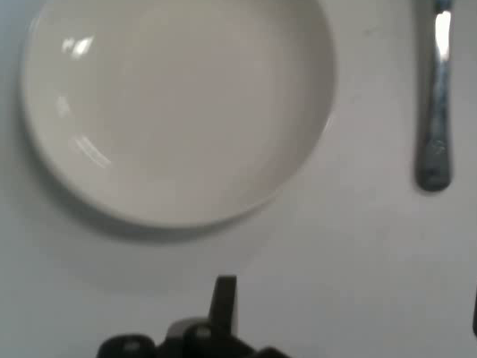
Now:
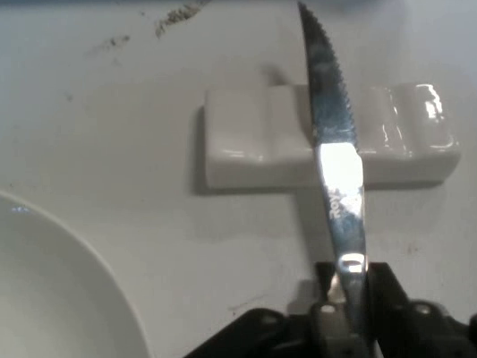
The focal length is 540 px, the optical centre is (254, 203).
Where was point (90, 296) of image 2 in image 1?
[287, 13]
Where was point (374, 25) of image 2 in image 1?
out of view
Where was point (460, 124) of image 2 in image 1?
out of view
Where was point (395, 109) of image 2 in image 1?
out of view
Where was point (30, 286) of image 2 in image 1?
[251, 7]
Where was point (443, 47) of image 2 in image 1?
out of view
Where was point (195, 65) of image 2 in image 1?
out of view
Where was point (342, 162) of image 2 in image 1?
out of view
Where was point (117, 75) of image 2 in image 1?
out of view
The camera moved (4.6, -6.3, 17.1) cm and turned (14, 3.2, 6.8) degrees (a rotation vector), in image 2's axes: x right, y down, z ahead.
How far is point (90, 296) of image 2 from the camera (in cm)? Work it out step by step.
Match in image 1: (287, 13)
Lens distortion: small
With the camera's turn undone = (287, 13) rotated by (-14, -3.2, -6.8) degrees = (242, 151)
Shift in x = 242 − 90 = 152 px
Pixels from centre = 242 − 254 = -12 px
Depth = (focal length × move right − pixels from centre × move ahead) / shift = (540 × 4.6 − (-12) × 17.1) / 152 = (2484 − (-205.2)) / 152 = 2689.2 / 152 = 17.7 cm
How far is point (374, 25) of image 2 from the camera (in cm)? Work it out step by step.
Match in image 1: out of view, so can't triangulate
Estimated depth ≈ 26.8 cm
